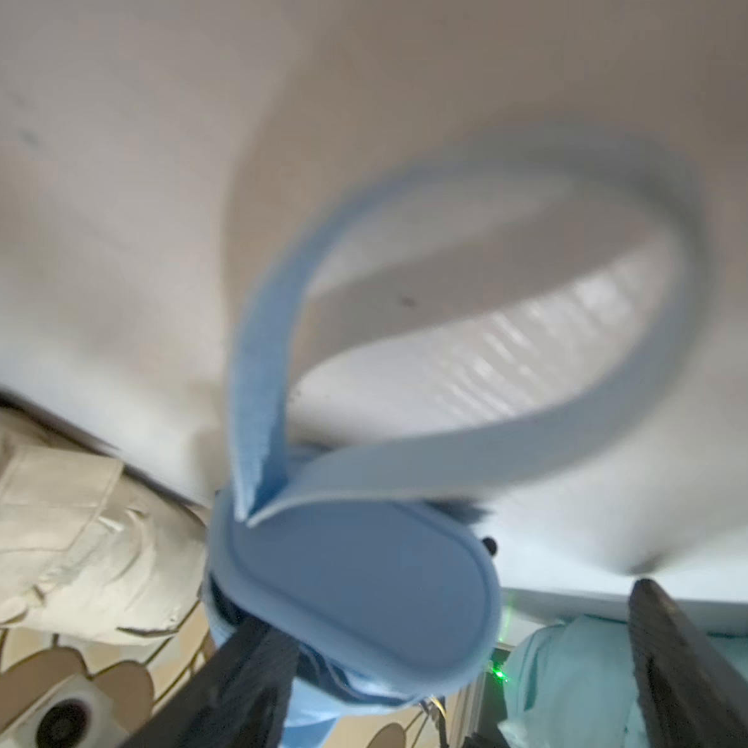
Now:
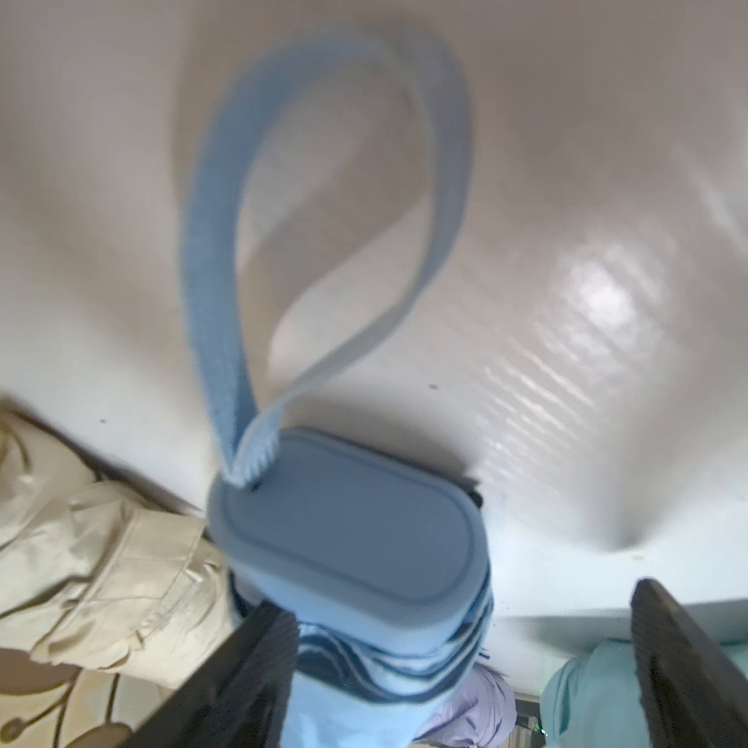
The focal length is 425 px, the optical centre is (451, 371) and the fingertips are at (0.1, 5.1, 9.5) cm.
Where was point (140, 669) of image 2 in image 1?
[46, 624]
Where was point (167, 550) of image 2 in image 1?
[70, 495]
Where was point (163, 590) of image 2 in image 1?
[67, 541]
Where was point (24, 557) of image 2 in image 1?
out of view
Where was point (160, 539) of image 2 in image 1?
[59, 482]
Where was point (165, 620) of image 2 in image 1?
[73, 574]
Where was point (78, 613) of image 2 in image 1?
out of view
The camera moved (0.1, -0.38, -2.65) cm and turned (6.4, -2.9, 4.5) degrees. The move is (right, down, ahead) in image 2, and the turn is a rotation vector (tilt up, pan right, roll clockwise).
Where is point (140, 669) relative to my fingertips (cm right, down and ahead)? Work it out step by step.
Same point in image 1: (46, 624)
Lens distortion: small
Corrected for the turn = (46, 624) rotated by (-6.4, 2.9, -4.5) degrees = (79, 712)
Shift in x = 79 - 140 = -61 px
Pixels from centre = 79 - 451 = -372 px
Depth = (focal length * move right - pixels from centre * move ahead) / shift = (425 * 0.1 - (-372) * (-2.65)) / (-61) = (42.5 - 985.8) / (-61) = -943.3 / (-61) = 15.5 cm
Right of the camera ~ -11.4 cm
Down from the camera ~ 10.2 cm
From the fingertips = (right, down, depth) - fingertips = (-11.4, 10.2, 15.5) - (0.1, 5.1, 9.5) = (-11.5, 5.1, 6.0) cm
Would closing now pinch that exact spot? no
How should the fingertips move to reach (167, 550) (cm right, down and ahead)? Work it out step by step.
Same point in image 1: (70, 495)
Lens distortion: small
Corrected for the turn = (70, 495) rotated by (-6.4, 2.9, -4.5) degrees = (105, 571)
Shift in x = 105 - 167 = -62 px
Pixels from centre = 105 - 451 = -346 px
Depth = (focal length * move right - pixels from centre * move ahead) / shift = (425 * 0.1 - (-346) * (-2.65)) / (-62) = (42.5 - 916.9) / (-62) = -874.4 / (-62) = 14.1 cm
Right of the camera ~ -9.5 cm
Down from the camera ~ 5.6 cm
From the fingertips = (right, down, depth) - fingertips = (-9.5, 5.6, 14.1) - (0.1, 5.1, 9.5) = (-9.6, 0.5, 4.6) cm
Would closing now pinch that exact spot? no
